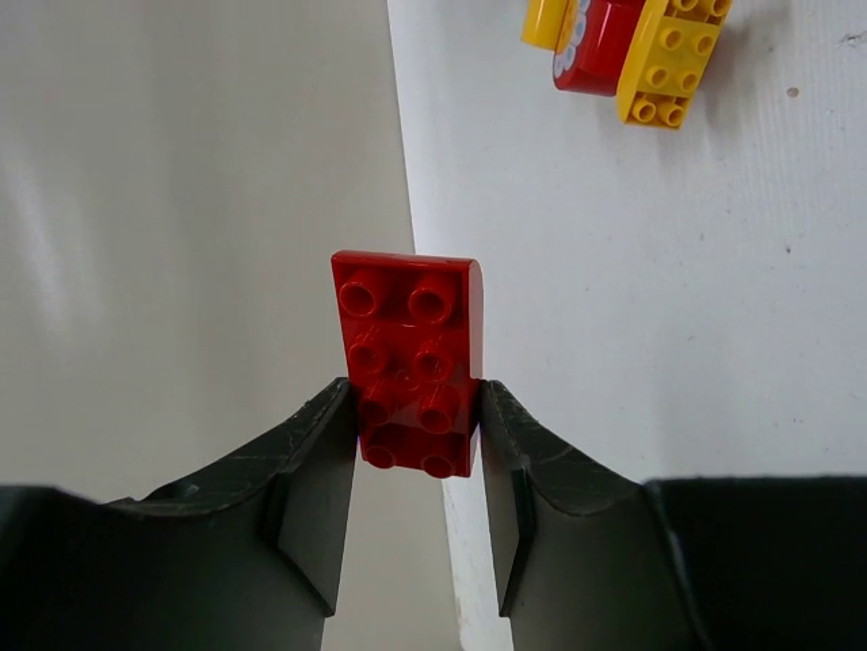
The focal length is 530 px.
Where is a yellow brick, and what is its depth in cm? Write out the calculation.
Pixel: (675, 37)
Edges: (631, 43), (703, 71)
Size in pixels = sqrt((703 - 631)^2 + (71 - 43)^2) = 77 px
Real size: about 3.6 cm
Distance from the camera = focal length * real size / size in pixels = 530 * 3.6 / 77 = 24.8 cm
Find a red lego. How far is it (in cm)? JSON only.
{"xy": [411, 308], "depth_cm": 11.7}
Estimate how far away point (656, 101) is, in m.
0.256
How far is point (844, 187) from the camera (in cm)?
22.2
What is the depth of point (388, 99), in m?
0.672
